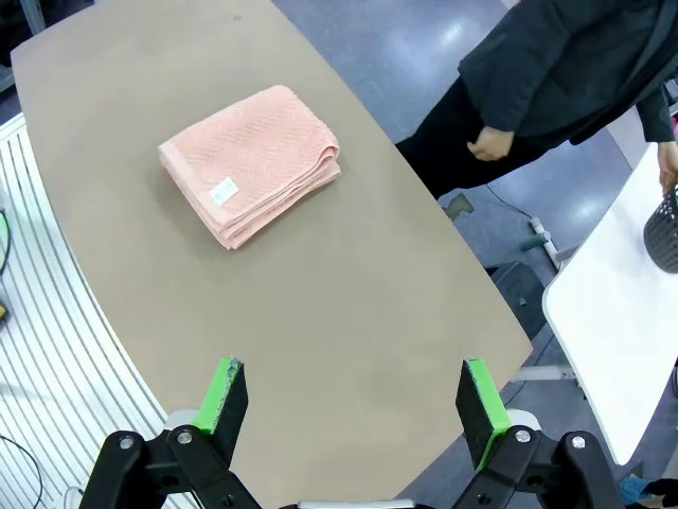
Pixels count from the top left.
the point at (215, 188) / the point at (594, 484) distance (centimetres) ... 55.5
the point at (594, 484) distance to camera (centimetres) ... 7.4
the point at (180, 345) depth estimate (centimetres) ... 52.7
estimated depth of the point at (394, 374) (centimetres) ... 60.7
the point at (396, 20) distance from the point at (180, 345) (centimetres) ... 235.0
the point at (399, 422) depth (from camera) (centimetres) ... 58.8
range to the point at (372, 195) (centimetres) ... 67.8
